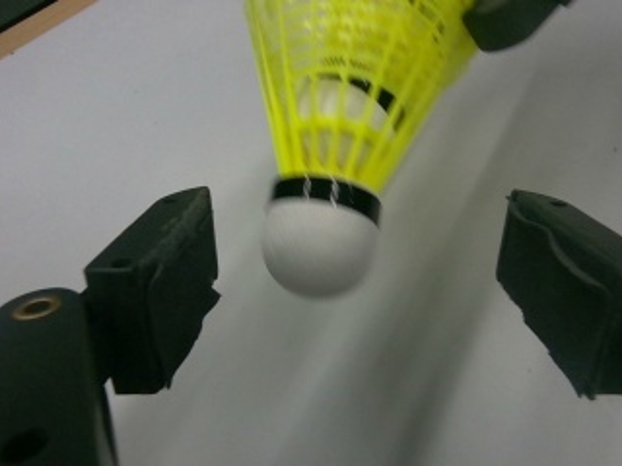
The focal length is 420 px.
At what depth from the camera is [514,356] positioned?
12.5 cm

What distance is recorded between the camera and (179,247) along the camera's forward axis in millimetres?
83

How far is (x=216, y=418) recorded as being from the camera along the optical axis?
12.8 centimetres

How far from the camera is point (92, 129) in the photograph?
0.23 metres

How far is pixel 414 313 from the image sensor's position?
139 mm

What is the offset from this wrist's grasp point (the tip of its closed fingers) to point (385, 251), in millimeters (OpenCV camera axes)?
(12, 0, 44)

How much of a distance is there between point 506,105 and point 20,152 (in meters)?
0.25

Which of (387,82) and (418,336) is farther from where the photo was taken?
(418,336)

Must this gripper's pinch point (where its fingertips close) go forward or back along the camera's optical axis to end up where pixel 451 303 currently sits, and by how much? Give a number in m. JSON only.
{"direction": "forward", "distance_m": 0.027}

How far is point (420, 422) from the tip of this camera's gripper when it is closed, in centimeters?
5.1

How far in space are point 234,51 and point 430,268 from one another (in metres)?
0.19

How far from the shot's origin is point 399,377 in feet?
0.42

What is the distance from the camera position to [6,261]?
181 millimetres

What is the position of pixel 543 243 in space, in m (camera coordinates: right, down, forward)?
(0.047, 0.002, 0.082)

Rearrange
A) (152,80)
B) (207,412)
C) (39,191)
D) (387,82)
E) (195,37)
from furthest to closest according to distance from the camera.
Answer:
(195,37) → (152,80) → (39,191) → (207,412) → (387,82)

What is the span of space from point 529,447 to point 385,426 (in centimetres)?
3.9

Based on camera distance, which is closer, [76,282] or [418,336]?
[418,336]

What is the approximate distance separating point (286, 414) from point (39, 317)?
0.258ft

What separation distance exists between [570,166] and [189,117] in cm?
18.2

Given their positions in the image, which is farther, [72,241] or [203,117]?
[203,117]

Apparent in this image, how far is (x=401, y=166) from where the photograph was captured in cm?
18.0

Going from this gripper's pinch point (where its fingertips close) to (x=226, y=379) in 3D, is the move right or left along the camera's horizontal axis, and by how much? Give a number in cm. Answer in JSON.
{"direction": "left", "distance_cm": 4.2}

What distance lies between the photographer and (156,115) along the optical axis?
0.23 metres

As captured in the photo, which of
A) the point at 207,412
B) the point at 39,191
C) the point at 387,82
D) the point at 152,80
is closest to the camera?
the point at 387,82

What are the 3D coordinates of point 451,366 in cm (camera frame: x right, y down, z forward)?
(4.3, 4.1, 12.6)

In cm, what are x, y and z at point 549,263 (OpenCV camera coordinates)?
(4.7, 0.6, 8.0)

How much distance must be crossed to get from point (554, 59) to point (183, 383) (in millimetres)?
228
